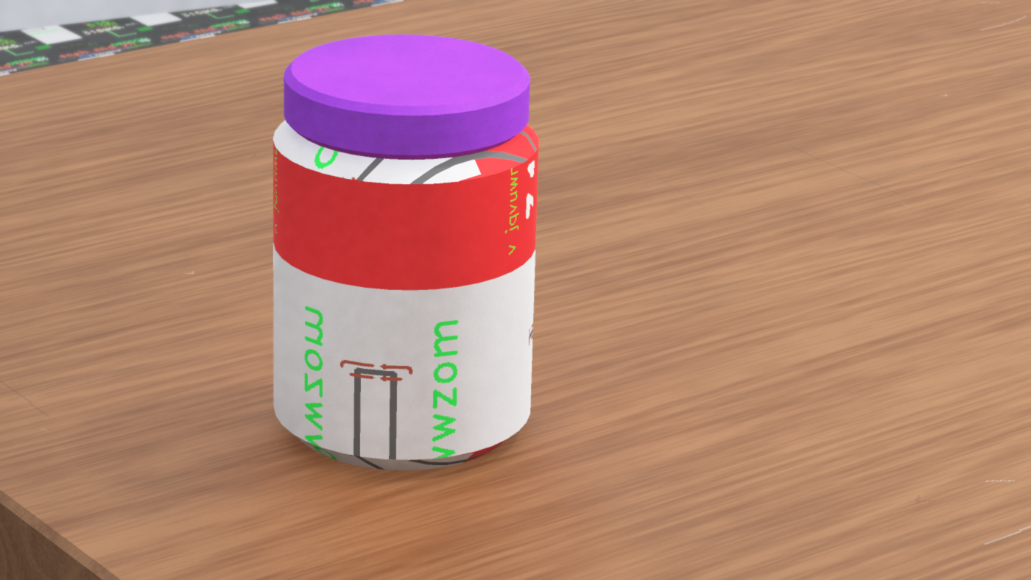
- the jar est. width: 7.1 centimeters
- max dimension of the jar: 12.2 centimeters
